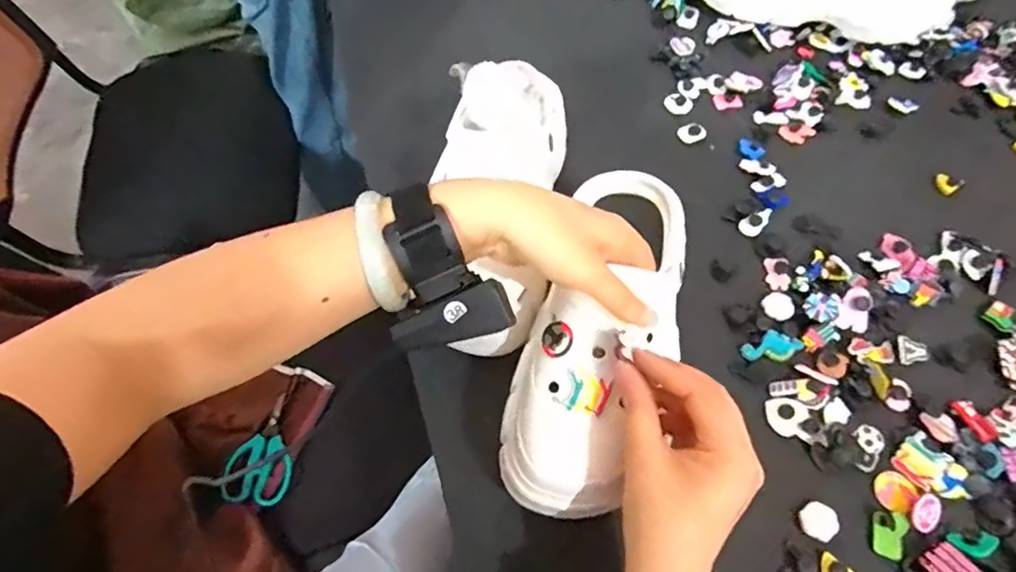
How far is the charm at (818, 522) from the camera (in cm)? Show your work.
Edges: (798, 522), (839, 522)
Physical size ≈ 2.8 cm
Size in pixels = 839 − 798 = 41 px
Focal length ≈ 570 px
Distance from the camera = focal length × physical size / size in pixels = 570 × 2.8 / 41 = 38.9 cm
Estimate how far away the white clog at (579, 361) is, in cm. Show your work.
Edges: (657, 177), (544, 516)
Physical size ≈ 24.7 cm
Size in pixels = √((657 − 544)² + (516 − 177)²) = 357 px
Distance from the camera = focal length × physical size / size in pixels = 570 × 24.7 / 357 = 39.4 cm
